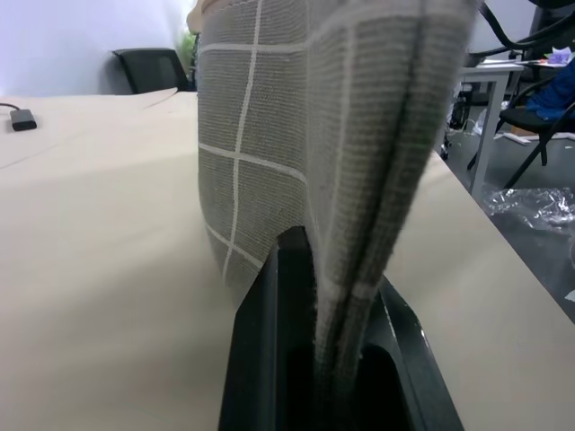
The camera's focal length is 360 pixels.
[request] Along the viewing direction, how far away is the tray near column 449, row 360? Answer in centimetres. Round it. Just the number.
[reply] Not in the image
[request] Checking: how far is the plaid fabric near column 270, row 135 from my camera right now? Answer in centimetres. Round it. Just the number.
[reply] 10
